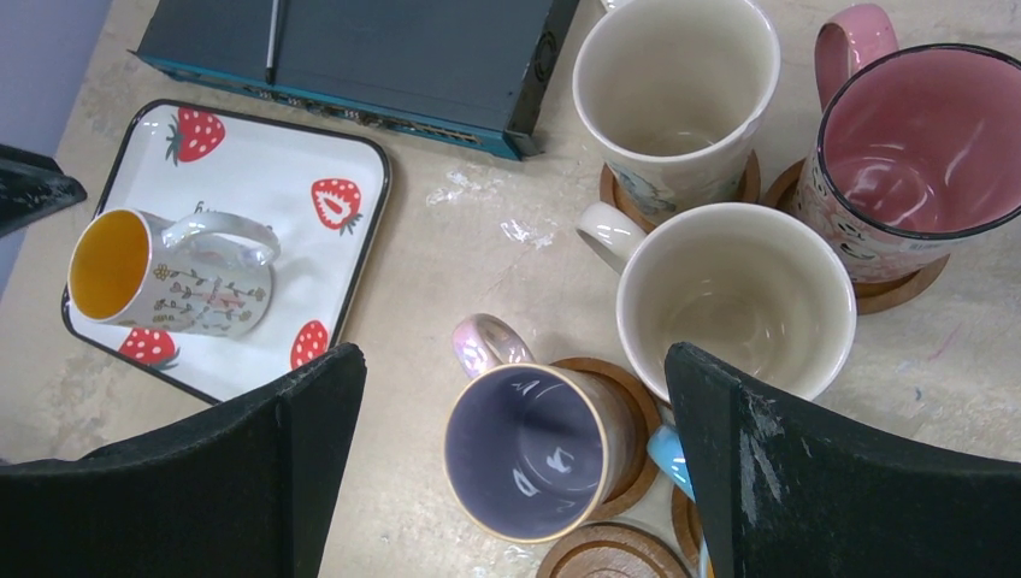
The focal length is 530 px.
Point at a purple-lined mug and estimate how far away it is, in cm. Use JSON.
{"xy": [541, 450], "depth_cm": 36.3}
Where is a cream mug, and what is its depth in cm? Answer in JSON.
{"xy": [160, 276], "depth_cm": 37.6}
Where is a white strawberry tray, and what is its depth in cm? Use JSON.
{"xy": [207, 159], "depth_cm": 53.6}
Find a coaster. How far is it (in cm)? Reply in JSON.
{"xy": [877, 295], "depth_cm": 31.7}
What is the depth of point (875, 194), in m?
0.315
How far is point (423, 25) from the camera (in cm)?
42.4
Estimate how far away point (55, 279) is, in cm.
58.6
